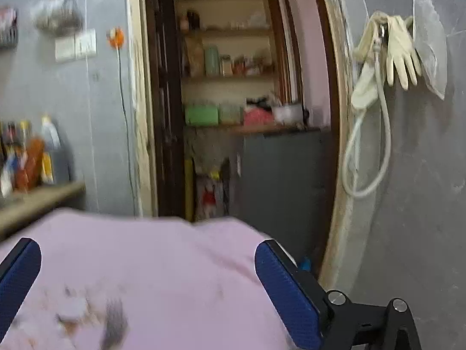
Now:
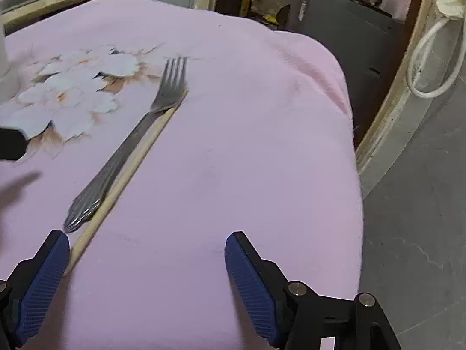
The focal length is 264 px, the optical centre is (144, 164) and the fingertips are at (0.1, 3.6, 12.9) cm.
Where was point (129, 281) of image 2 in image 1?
out of view
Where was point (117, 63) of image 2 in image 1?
[70, 305]
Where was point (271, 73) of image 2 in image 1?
[201, 279]
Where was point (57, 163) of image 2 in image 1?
out of view
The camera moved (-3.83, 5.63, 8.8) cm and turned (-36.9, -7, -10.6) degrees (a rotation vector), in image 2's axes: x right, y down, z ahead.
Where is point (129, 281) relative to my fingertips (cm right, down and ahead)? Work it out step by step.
Same point in image 1: out of view, so can't triangulate
Depth by eye ≈ 11.6 cm
Right of the camera ≈ -0.7 cm
Down from the camera ≈ 5.5 cm
Offset = (right, down, depth) - fingertips = (-0.7, 5.5, 11.6) - (0.1, 3.6, 12.9) = (-0.8, 1.9, -1.3) cm
Is that point where the fingertips would close? maybe
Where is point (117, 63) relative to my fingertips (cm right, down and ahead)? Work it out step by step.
Same point in image 1: (70, 305)
Lens distortion: too large to triangulate
Depth by eye ≈ 26.2 cm
Right of the camera ≈ -2.8 cm
Down from the camera ≈ -10.7 cm
Offset = (right, down, depth) - fingertips = (-2.8, -10.7, 26.2) - (0.1, 3.6, 12.9) = (-2.9, -14.3, 13.3) cm
Is that point where the fingertips would close? no
